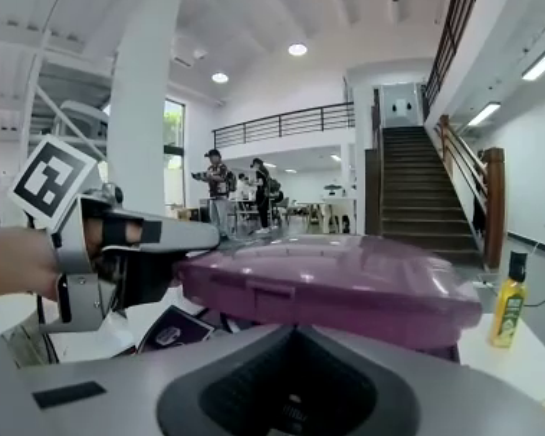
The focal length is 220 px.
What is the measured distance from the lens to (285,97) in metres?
6.97

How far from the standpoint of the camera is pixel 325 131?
6.36 m

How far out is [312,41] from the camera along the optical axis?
6086mm

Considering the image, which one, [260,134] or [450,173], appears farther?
[260,134]

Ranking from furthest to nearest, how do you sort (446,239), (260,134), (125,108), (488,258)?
(260,134)
(446,239)
(488,258)
(125,108)

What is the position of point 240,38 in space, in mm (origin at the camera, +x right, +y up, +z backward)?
(-1122, 5580, -5664)

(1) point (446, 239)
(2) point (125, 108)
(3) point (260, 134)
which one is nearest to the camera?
(2) point (125, 108)

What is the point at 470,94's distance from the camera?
233.1 cm

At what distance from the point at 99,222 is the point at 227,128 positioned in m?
8.79

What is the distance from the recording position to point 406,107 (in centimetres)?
636.4

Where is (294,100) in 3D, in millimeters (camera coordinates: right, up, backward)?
(669, 4030, -6853)

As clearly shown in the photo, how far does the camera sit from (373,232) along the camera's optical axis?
91.12 inches

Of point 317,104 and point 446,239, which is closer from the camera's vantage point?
point 446,239

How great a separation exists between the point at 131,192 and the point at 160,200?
0.543 feet

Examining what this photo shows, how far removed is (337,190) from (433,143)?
2720 mm

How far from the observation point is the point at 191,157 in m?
7.62

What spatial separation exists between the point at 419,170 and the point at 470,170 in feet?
4.25

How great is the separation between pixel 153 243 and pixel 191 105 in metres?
8.79

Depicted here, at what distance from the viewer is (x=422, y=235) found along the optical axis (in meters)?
2.36

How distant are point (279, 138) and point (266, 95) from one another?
1805 millimetres

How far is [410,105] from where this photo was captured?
6263 mm

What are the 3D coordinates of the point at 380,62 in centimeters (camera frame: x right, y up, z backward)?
(319.3, 482.1, -532.1)

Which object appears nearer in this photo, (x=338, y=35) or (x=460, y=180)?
(x=460, y=180)
